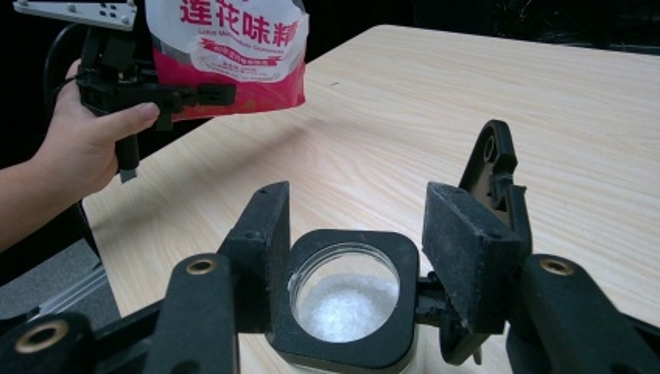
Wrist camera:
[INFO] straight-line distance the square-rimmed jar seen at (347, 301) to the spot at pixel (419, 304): 0.04 meters
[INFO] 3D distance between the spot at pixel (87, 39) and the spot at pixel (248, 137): 0.21 meters
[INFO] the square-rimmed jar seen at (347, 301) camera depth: 0.19 meters
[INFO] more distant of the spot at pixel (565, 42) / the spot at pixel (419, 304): the spot at pixel (565, 42)
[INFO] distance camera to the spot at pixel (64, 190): 0.30 meters
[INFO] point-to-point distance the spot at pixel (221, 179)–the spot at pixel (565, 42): 1.80 meters
